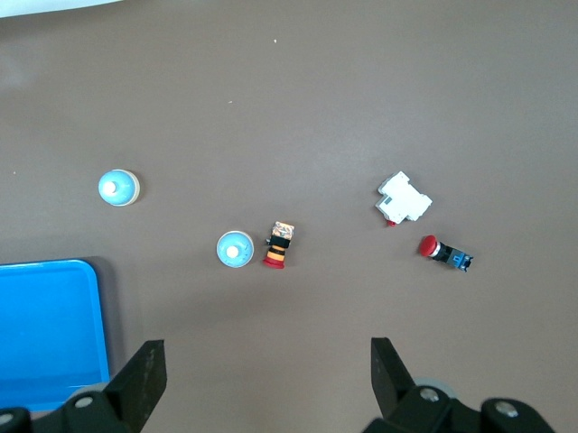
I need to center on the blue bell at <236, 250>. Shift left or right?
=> left
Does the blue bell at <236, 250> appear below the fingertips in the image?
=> no
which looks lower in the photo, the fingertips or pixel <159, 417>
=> pixel <159, 417>
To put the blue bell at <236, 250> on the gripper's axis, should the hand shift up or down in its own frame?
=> down
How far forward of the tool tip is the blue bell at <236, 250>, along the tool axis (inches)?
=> approximately 16.1 in
